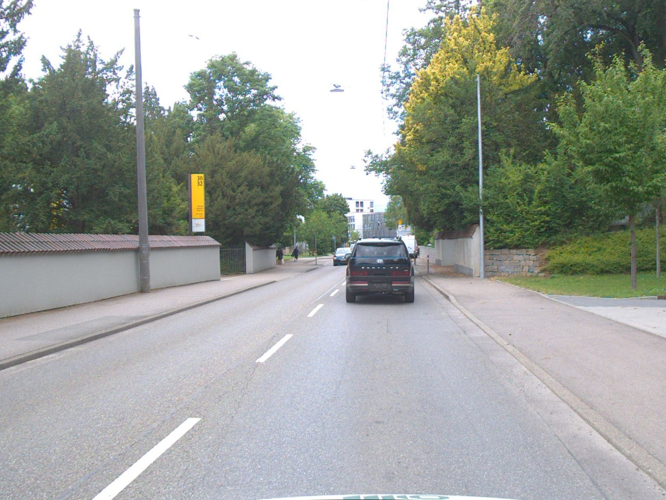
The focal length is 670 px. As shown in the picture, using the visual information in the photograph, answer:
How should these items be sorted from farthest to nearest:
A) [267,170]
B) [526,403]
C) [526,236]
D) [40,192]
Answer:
[267,170] > [526,236] > [40,192] > [526,403]

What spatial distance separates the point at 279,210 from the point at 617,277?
89.6 ft

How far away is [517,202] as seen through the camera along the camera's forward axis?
2738 centimetres

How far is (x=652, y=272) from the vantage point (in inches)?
992

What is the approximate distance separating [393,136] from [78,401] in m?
31.8

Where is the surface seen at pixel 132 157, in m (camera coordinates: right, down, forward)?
(-7.46, -3.29, 25.38)

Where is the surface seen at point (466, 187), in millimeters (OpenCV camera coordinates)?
(6121, -2725, 30619)

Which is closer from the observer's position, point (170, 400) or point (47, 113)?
point (170, 400)

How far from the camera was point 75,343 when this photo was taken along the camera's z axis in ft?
38.5

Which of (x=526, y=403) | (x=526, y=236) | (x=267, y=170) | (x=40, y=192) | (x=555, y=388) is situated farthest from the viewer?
(x=267, y=170)

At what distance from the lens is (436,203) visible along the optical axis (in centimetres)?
3043

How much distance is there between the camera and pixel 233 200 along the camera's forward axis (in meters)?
41.5

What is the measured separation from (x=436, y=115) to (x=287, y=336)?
20468 mm

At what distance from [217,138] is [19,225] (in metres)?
23.6

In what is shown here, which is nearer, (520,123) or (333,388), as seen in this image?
(333,388)

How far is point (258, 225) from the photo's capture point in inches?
1677

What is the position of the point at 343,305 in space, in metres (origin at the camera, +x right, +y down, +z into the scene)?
(0.30, 1.47, 18.79)

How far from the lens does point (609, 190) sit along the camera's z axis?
17.8 meters

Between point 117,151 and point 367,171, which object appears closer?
point 117,151

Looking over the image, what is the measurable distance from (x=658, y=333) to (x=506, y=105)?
20.8 m

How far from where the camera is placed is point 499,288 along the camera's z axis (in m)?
22.8

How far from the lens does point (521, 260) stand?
90.1 ft

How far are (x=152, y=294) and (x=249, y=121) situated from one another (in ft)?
101
